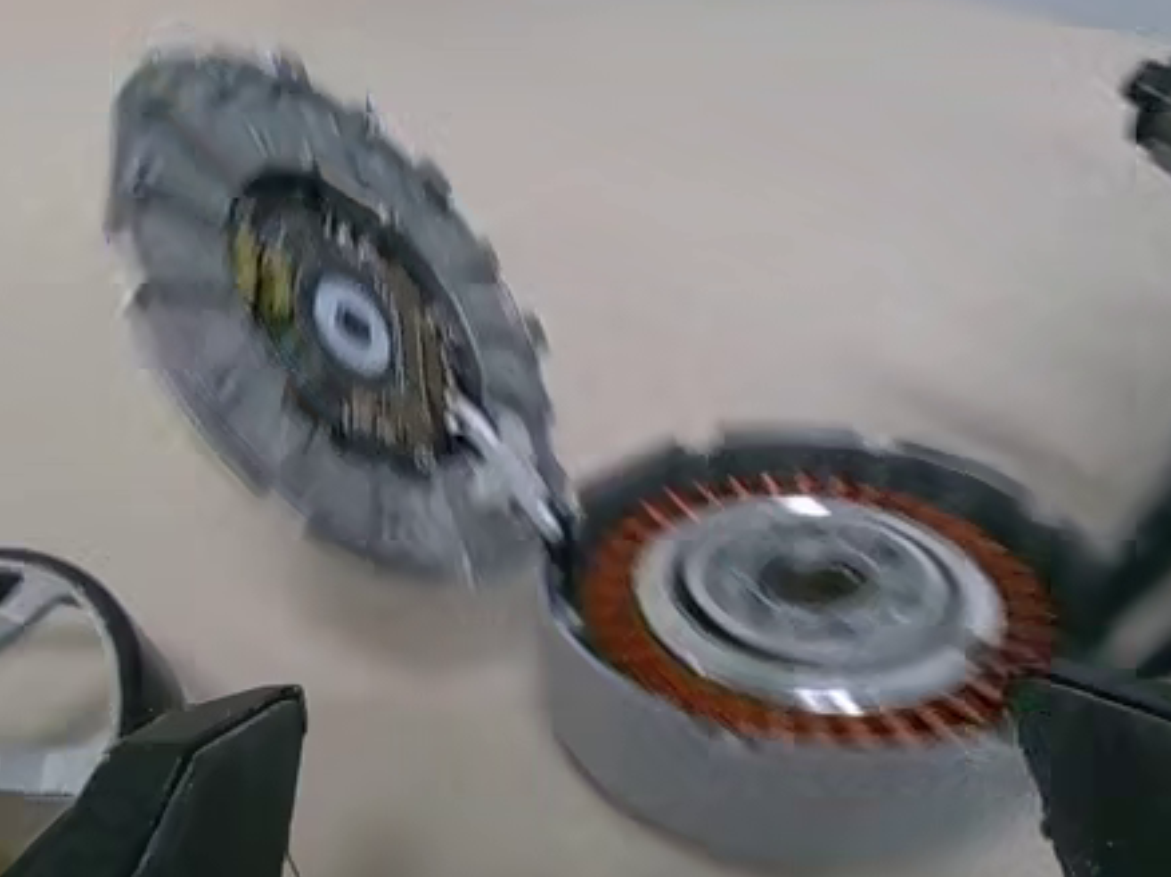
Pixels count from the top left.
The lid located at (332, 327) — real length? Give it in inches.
3.3

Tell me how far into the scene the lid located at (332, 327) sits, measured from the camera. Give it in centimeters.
15.2

